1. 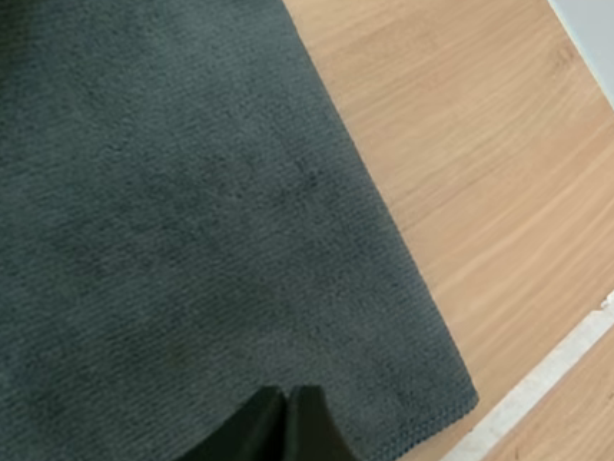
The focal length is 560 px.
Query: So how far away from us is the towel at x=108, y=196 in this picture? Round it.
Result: Approximately 18 centimetres
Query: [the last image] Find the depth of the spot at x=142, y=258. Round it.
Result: Approximately 18 centimetres
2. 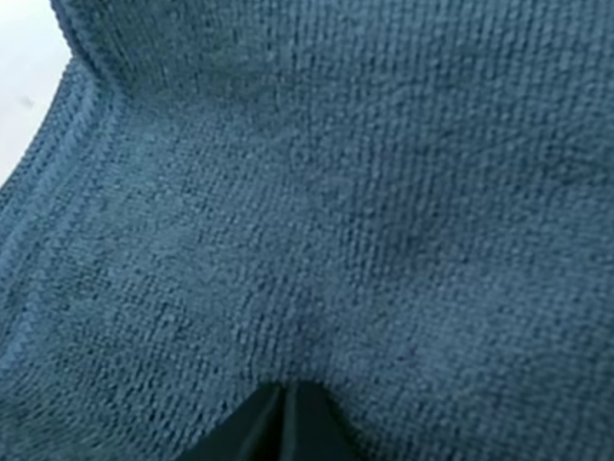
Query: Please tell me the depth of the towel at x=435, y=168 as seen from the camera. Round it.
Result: Approximately 11 centimetres
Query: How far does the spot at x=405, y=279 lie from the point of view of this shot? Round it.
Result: Approximately 11 centimetres
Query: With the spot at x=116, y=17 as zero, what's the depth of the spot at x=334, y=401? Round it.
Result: Approximately -4 centimetres
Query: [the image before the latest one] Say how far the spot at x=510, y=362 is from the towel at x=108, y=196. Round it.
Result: Approximately 17 centimetres
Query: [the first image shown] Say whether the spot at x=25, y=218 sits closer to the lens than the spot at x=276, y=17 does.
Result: Yes
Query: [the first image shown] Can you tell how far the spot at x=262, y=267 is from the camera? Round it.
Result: Approximately 19 centimetres
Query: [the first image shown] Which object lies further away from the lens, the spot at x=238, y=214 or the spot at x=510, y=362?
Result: The spot at x=510, y=362
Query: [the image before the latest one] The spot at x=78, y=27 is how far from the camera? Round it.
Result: Approximately 19 centimetres
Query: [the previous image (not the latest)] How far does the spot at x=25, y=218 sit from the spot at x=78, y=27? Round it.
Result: Approximately 7 centimetres
